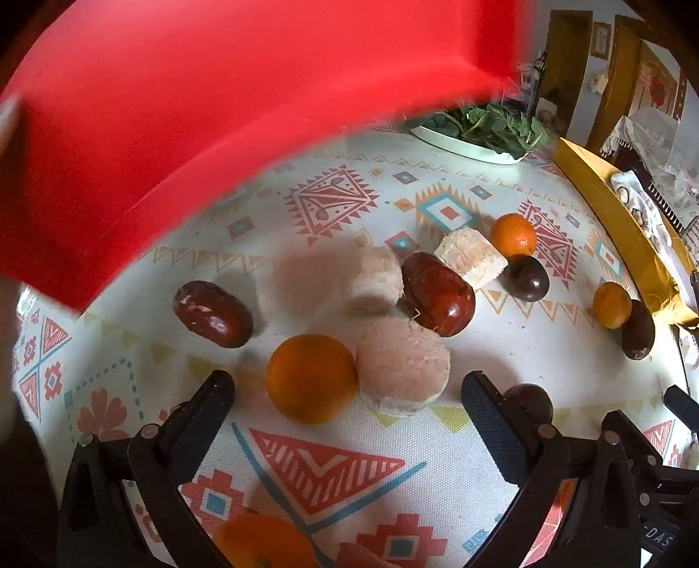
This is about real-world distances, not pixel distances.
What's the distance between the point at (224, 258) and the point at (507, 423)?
0.171 metres.
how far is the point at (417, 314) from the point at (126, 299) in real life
0.184 metres.
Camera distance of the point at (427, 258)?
0.128 metres.
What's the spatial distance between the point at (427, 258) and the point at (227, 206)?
0.159 metres.
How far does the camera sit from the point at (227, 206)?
0.192 metres.
